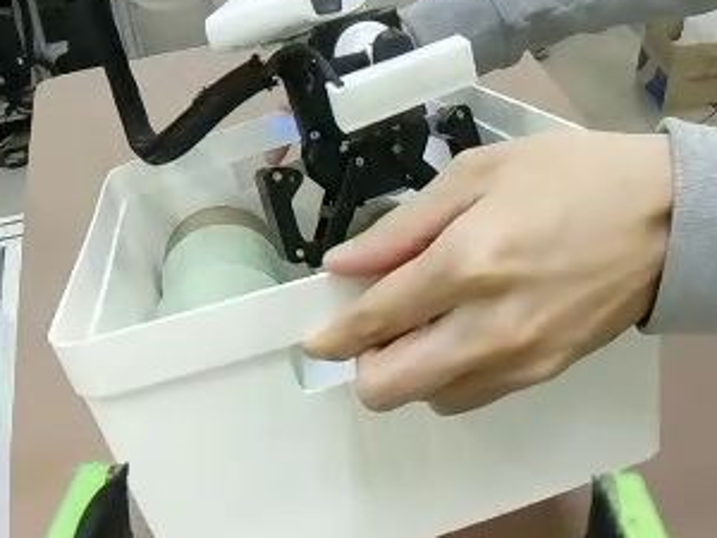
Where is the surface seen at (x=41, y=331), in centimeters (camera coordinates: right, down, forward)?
(-27.9, 5.7, 72.2)

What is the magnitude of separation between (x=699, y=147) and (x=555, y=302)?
79 millimetres

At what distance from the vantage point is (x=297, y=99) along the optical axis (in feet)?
1.612

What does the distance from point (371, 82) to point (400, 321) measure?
14.7 cm

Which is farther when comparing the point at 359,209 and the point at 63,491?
the point at 63,491

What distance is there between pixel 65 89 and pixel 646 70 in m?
1.969

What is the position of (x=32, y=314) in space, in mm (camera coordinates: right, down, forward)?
(-292, 43, 732)

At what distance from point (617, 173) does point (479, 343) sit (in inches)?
3.12

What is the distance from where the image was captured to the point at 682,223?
0.289m

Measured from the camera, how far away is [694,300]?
0.299 m

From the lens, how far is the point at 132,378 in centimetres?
35.3

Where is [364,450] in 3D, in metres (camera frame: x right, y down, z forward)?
(0.003, 0.085, 0.397)

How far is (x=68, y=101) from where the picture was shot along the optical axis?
990 millimetres

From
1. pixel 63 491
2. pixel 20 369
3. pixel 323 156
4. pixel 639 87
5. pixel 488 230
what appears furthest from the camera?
pixel 639 87

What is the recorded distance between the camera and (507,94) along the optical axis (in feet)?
3.118

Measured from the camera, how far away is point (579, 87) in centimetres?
254.6

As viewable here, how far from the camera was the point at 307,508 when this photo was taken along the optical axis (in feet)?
1.327

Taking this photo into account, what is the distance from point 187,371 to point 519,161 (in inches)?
6.40

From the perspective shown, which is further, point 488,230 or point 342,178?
point 342,178

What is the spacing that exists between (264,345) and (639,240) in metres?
0.159

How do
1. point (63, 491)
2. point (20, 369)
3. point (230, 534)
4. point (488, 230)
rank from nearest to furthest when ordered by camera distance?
point (488, 230) → point (230, 534) → point (63, 491) → point (20, 369)

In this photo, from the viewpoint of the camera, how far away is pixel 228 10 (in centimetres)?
44.2
